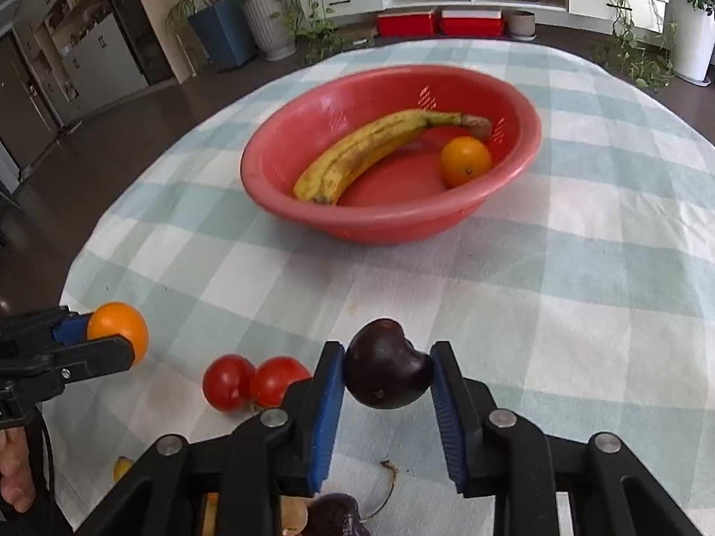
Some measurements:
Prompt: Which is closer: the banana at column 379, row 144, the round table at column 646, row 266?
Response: round table

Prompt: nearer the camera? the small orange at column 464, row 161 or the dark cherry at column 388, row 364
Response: dark cherry

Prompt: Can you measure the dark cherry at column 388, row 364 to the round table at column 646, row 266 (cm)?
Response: 17.5

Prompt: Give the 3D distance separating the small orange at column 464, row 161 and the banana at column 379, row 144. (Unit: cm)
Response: 7.2

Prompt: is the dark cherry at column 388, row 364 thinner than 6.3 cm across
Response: Yes

